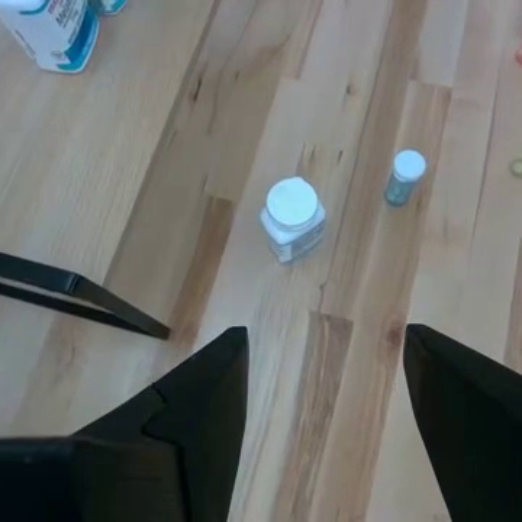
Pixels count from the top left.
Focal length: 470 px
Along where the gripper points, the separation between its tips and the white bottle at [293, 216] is 25 centimeters.
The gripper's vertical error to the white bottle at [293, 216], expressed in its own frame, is 3 centimeters down.
